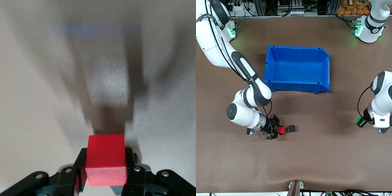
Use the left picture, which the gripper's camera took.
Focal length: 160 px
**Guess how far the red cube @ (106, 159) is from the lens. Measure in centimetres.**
13.6 cm

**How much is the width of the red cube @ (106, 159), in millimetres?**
34 mm

